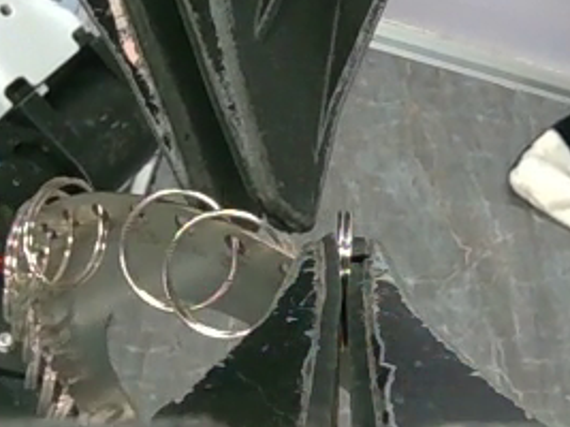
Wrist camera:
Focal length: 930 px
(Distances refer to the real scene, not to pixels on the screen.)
Q: Work out how far the spot at (428, 238) is from the spot at (428, 374). Round it. Tell me briefly.
A: Looks like 55 cm.
Q: Is the spot at (161, 73) farther from the camera than the spot at (504, 353), or is it the other way around? Tell me briefly.
A: The spot at (504, 353) is the farther one.
Q: How far is the spot at (519, 73) from where the picture was taken? Round it. Tell me briefly.
A: Close to 76 cm.
Q: In this image, is the spot at (353, 336) over 6 cm away from the camera?
A: Yep
Q: which is deeper the spot at (321, 321) or the spot at (428, 238)
Tell me briefly.
A: The spot at (428, 238), it's more distant.
Q: Estimate how far from the lens the spot at (428, 374) is. Round it. Tell me briefly.
A: Somewhere near 9 cm.
